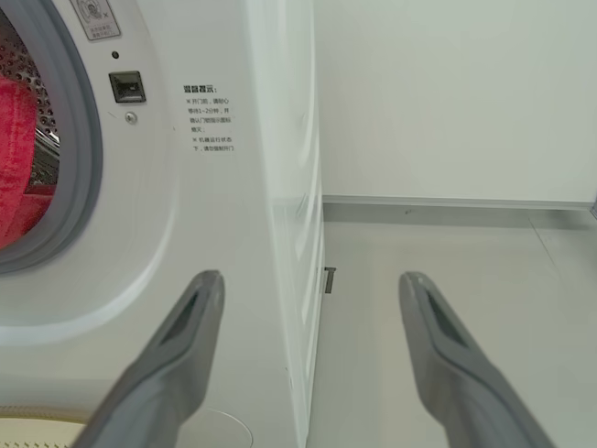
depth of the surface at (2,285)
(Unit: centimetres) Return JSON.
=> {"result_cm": 41.1}
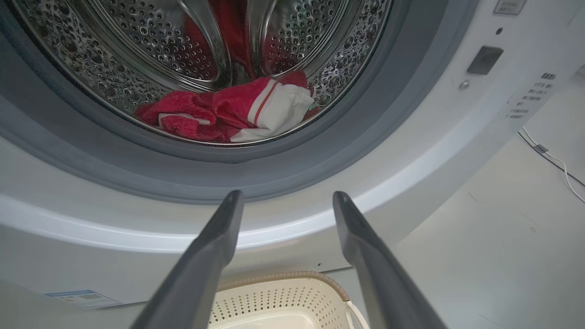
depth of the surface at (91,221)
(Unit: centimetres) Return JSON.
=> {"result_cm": 19.7}
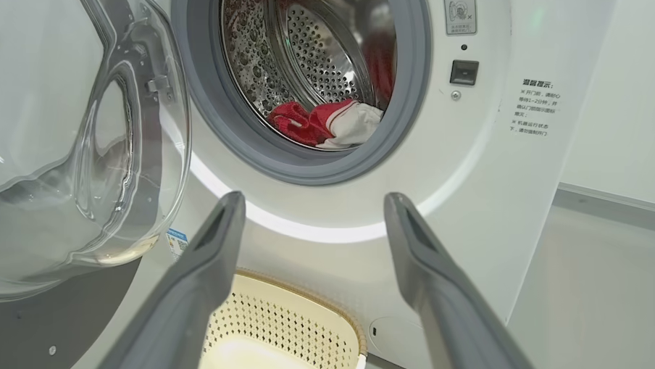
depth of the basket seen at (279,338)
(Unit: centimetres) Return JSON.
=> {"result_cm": 55.8}
